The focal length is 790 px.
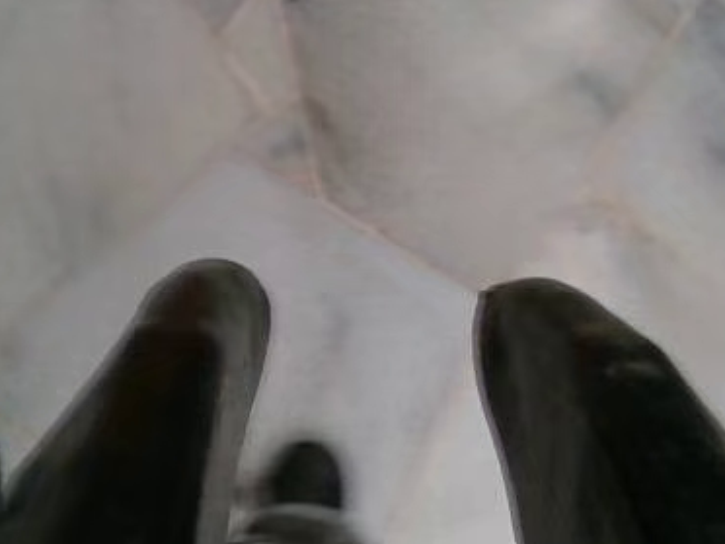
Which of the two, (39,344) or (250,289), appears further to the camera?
(39,344)

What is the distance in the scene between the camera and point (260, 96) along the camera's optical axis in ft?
2.175

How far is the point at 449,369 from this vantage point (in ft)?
2.176

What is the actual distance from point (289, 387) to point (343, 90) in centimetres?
25.5

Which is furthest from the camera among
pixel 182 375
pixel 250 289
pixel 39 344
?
pixel 39 344

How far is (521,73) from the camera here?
2.226ft

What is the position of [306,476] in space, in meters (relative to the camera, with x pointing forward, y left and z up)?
(0.637, 0.046, -0.165)

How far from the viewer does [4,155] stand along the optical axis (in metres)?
0.647

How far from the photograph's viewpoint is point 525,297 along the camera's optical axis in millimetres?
94

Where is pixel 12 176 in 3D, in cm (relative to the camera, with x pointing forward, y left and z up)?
(64.7, 29.7, 8.1)

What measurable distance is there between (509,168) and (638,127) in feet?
0.386

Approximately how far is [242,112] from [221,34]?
0.231 feet

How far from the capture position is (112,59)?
65.6 centimetres

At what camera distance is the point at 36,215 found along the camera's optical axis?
2.122 feet

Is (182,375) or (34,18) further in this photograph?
(34,18)

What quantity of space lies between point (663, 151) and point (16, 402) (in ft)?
1.924

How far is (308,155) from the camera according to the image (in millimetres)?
664

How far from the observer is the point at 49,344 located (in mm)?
642

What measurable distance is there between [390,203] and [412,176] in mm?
30

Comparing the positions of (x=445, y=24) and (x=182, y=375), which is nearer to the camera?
(x=182, y=375)

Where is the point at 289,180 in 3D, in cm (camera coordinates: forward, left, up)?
(66.2, 6.3, 7.8)

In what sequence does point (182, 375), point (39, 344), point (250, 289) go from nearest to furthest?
point (182, 375) → point (250, 289) → point (39, 344)

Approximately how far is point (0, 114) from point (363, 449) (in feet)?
1.370
